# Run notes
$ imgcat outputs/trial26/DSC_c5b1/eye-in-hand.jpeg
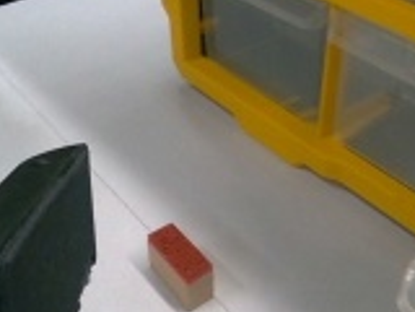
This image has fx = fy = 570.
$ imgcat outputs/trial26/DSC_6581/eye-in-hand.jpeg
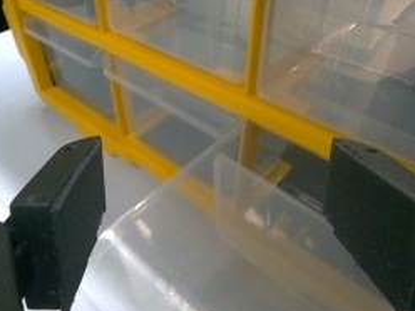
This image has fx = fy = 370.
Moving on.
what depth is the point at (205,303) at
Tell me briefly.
Roughly 0.236 metres from the viewpoint.
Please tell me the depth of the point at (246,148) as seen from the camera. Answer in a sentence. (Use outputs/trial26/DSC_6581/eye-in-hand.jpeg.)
It's about 0.206 metres away.
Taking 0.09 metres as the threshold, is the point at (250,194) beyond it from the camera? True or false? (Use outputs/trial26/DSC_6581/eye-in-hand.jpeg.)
true
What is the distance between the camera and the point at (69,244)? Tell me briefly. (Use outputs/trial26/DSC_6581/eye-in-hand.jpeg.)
Close to 0.074 metres.
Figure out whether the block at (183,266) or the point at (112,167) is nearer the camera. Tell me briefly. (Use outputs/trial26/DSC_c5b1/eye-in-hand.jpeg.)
Looks like the block at (183,266).
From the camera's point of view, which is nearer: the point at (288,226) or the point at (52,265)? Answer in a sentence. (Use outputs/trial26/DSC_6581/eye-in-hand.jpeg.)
The point at (52,265) is nearer the lens.
